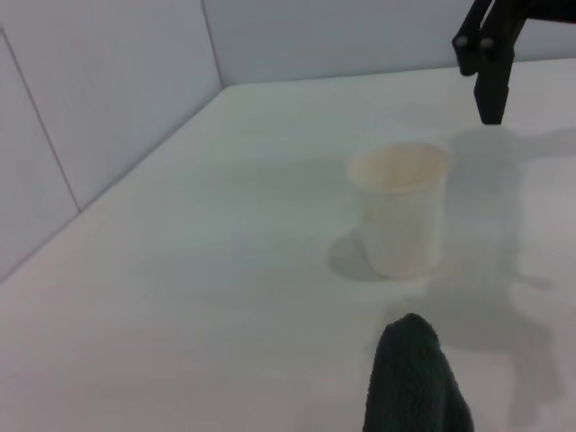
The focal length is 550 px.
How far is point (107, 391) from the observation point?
0.35 metres

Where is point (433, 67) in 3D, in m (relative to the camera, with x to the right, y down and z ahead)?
(0.215, -0.215, 0.785)

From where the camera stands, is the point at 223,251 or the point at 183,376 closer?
the point at 183,376

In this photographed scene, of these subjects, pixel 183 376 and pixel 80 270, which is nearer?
pixel 183 376

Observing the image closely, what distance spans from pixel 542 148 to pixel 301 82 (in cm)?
40.1

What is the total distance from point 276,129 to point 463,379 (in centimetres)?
44.3

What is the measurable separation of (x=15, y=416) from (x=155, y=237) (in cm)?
20.0

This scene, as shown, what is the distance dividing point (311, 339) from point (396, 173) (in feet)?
0.45

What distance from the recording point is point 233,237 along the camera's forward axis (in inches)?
19.08

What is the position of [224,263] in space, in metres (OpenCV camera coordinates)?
(-0.047, 0.037, 0.452)

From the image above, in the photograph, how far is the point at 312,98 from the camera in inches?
30.17

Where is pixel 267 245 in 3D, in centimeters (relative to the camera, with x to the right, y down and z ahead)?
(-1.2, 2.3, 46.5)

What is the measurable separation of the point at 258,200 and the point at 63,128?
0.676 feet

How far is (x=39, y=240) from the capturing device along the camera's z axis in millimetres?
520

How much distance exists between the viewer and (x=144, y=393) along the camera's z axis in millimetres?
342

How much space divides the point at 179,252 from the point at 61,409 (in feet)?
0.55

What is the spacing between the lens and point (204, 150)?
0.67 meters

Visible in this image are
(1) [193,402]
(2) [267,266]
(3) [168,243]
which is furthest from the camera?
(3) [168,243]

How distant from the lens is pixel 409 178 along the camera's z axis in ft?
1.32

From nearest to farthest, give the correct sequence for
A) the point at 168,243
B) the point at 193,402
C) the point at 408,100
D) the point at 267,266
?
the point at 193,402
the point at 267,266
the point at 168,243
the point at 408,100

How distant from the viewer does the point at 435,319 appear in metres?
0.36

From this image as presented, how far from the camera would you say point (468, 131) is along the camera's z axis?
1.947 feet

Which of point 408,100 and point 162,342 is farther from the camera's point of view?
point 408,100
